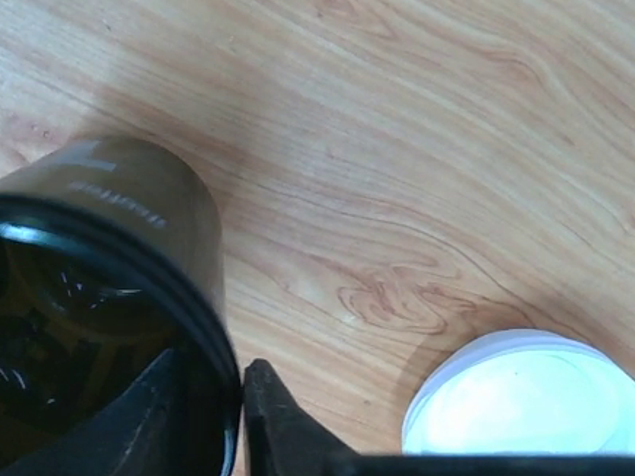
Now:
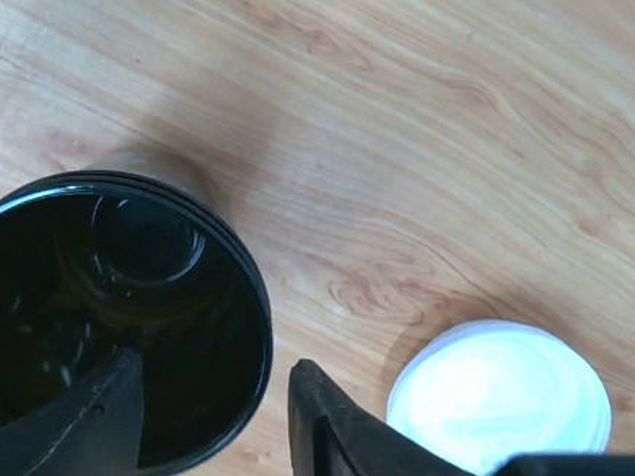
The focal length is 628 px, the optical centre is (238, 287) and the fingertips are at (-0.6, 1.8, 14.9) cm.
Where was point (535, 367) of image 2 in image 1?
[573, 383]
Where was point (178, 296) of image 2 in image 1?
[147, 311]
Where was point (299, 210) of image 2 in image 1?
[304, 206]
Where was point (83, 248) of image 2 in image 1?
[38, 256]
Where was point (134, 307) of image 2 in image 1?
[96, 322]
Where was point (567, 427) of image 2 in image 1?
[605, 446]
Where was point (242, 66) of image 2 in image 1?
[237, 34]
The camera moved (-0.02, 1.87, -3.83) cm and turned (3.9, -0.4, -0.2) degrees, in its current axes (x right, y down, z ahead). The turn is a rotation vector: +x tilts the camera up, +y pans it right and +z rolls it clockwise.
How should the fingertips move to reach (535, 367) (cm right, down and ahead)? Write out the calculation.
In image 1: (573, 383)
Lens distortion: small
With the camera's turn undone = (573, 383) rotated by (-3.9, 0.4, 0.2) degrees = (583, 429)
Shift in y = 429 - 367 = 62 px
Pixels from centre = 429 - 287 = 142 px
Depth = (focal length × move down - pixels from centre × move ahead) / shift = (628 × 1.87 - 142 × (-3.83)) / 62 = (1174.36 - (-543.86)) / 62 = 1718.22 / 62 = 27.7 cm
Right of the camera = (x - centre x) × depth / focal length = (535 - 238) × 27.7 / 628 = 13.1 cm
Down from the camera = (y - centre y) × depth / focal length = (367 - 287) × 27.7 / 628 = 3.5 cm
Offset = (right, down, depth) - fingertips = (13.1, 3.5, 27.7) - (-0.6, 1.8, 14.9) = (13.7, 1.7, 12.8) cm
Between the fingers? no
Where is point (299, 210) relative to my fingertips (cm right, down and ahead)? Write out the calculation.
In image 1: (304, 206)
Lens distortion: small
With the camera's turn undone = (304, 206) rotated by (-3.9, 0.4, 0.2) degrees = (308, 249)
Shift in y = 249 - 210 = 39 px
Pixels from centre = 249 - 287 = -38 px
Depth = (focal length × move down - pixels from centre × move ahead) / shift = (628 × 1.87 - (-38) × (-3.83)) / 39 = (1174.36 - 145.54) / 39 = 1028.82 / 39 = 26.4 cm
Right of the camera = (x - centre x) × depth / focal length = (299 - 238) × 26.4 / 628 = 2.6 cm
Down from the camera = (y - centre y) × depth / focal length = (210 - 287) × 26.4 / 628 = -3.2 cm
Offset = (right, down, depth) - fingertips = (2.6, -3.2, 26.4) - (-0.6, 1.8, 14.9) = (3.2, -5.0, 11.5) cm
Between the fingers? no
